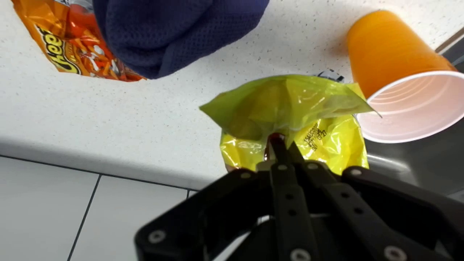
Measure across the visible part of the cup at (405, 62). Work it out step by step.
Actual size ≈ 12.5 cm
Endpoints: (400, 18), (416, 139)
Apparent size = √((416 - 400)² + (139 - 18)²) = 122 px
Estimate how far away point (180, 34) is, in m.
0.228
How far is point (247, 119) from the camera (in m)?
0.161
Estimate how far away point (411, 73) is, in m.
0.214
